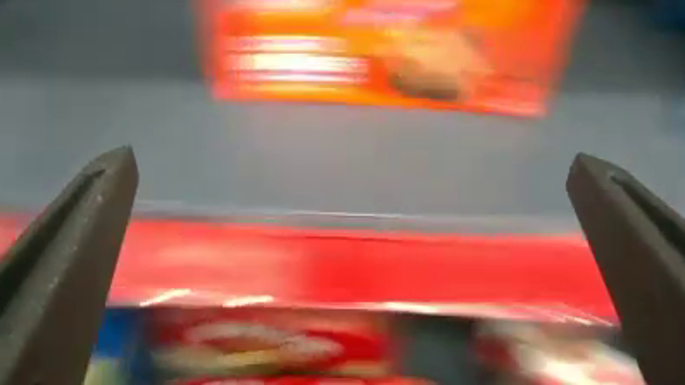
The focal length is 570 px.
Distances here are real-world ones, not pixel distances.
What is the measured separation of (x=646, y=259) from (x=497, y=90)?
297mm

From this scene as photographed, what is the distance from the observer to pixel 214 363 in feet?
1.716

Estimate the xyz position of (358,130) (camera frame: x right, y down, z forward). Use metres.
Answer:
(0.009, -0.038, 0.345)

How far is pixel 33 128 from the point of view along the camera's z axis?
335 millimetres

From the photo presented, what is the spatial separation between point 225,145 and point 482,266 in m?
0.159

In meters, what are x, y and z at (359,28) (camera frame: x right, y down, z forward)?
(0.011, -0.105, 0.361)

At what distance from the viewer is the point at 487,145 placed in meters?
0.336

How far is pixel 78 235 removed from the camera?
91 millimetres

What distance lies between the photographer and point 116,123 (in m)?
0.343

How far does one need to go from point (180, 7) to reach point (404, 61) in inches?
7.82

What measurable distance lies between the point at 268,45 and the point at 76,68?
141 mm

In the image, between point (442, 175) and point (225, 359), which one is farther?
point (225, 359)

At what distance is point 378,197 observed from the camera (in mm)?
300

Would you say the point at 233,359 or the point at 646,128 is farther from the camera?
the point at 233,359

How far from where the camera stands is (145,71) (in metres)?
0.387

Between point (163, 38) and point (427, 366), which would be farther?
point (427, 366)

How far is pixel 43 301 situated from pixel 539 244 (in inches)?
9.59

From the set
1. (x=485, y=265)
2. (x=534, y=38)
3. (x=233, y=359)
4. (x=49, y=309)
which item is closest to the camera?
(x=49, y=309)

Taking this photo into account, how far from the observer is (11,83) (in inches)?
14.54

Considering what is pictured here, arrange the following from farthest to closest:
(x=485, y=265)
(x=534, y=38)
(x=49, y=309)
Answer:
(x=534, y=38) → (x=485, y=265) → (x=49, y=309)

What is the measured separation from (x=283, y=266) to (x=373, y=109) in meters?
0.131

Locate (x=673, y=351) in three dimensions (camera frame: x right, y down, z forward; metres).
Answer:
(0.050, 0.024, 0.087)

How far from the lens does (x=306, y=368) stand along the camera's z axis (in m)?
0.515
